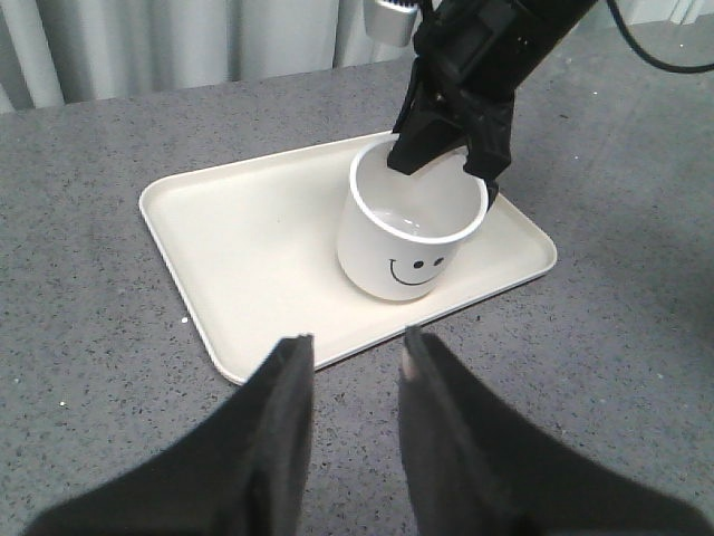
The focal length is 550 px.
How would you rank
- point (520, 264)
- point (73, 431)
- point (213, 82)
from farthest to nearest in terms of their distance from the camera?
point (213, 82)
point (520, 264)
point (73, 431)

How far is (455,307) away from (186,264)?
0.659 ft

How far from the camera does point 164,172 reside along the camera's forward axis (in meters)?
0.483

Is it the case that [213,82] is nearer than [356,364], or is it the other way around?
[356,364]

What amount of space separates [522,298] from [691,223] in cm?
23.8

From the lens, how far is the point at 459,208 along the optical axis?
1.290 ft

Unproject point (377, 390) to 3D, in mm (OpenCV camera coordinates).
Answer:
(13, 96, 356)

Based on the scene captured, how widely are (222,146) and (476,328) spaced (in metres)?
0.292

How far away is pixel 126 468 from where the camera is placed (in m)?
0.298

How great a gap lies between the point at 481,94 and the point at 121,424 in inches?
11.18

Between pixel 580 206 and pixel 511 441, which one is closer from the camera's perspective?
pixel 511 441

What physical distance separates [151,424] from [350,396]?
0.119m

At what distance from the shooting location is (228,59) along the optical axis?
2.011 ft

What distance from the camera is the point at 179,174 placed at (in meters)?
0.460

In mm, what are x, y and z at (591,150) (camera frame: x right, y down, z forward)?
(266, -105, 626)

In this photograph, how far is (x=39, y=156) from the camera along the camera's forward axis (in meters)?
0.471

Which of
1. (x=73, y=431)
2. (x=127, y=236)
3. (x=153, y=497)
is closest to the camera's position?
(x=153, y=497)

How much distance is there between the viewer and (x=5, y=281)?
373 millimetres

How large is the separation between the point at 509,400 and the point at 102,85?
487 millimetres

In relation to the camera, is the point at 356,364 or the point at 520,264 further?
the point at 520,264

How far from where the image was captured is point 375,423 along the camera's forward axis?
1.112 ft

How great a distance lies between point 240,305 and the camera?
1.266 feet

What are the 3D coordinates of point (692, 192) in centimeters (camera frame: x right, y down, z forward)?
(35.9, -5.4, 59.2)
